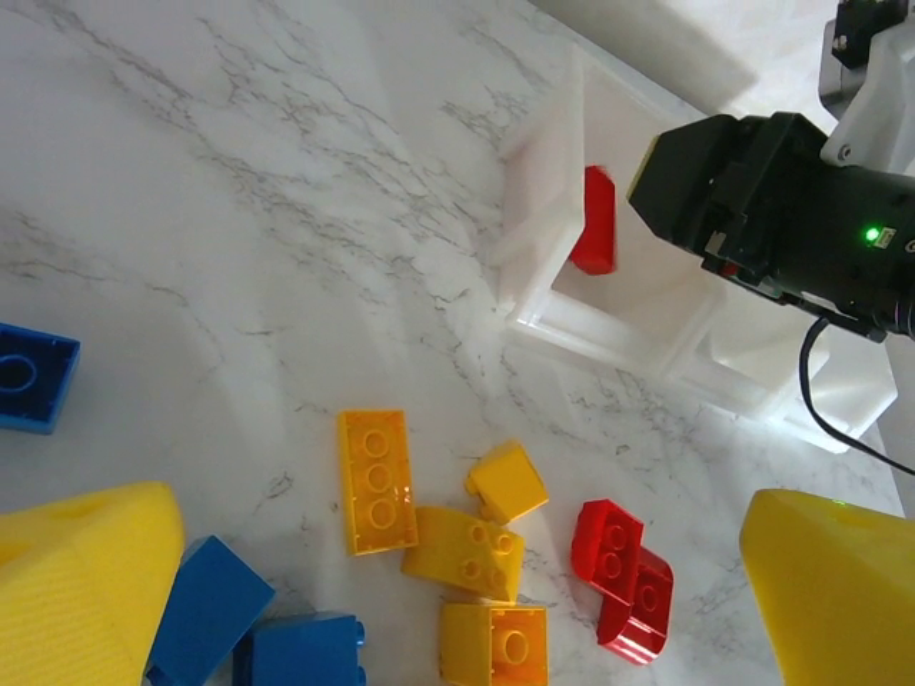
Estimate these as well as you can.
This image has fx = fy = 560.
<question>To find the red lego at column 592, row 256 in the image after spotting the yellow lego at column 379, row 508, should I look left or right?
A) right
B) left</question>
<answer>A</answer>
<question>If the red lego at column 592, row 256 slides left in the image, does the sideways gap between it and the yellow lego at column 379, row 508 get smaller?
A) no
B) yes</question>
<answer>B</answer>
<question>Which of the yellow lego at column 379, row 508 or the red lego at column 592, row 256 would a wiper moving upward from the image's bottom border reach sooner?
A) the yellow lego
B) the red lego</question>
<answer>A</answer>
